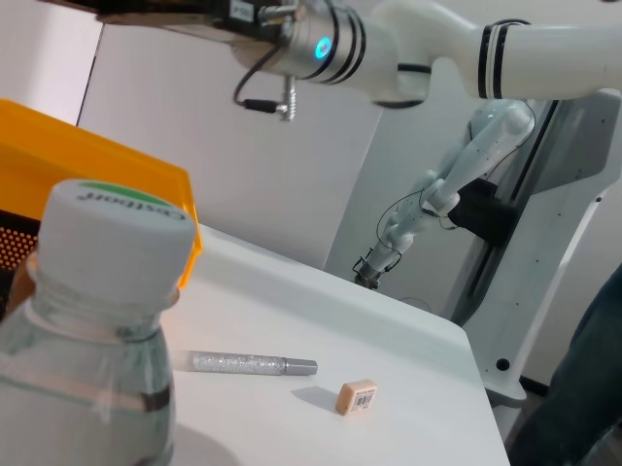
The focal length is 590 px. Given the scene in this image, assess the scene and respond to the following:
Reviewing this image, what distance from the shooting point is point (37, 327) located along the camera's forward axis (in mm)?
126

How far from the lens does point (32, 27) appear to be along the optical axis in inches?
26.60

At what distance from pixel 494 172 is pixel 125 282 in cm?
196.5

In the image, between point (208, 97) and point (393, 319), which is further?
point (208, 97)

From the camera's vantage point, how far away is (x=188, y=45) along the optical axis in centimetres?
81.3

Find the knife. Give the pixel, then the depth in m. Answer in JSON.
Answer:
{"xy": [249, 363], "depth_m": 0.453}

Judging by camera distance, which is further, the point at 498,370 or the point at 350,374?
the point at 498,370

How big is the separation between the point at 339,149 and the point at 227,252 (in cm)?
22.3

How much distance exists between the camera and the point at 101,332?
126 mm

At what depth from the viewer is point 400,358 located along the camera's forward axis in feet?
1.954

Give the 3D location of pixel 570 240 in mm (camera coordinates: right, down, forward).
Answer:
(835, 15, 1869)

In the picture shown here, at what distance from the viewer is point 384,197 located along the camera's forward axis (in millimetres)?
2339

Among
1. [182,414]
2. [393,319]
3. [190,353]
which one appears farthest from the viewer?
[393,319]

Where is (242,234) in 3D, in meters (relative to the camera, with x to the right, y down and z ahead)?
(-0.090, -0.002, 0.866)

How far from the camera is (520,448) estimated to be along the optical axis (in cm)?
140.2

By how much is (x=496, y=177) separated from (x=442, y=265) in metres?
0.400

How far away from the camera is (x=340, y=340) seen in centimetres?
58.8

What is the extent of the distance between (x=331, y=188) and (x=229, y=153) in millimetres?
153

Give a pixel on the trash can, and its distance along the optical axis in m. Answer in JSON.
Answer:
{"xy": [97, 153], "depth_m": 0.510}
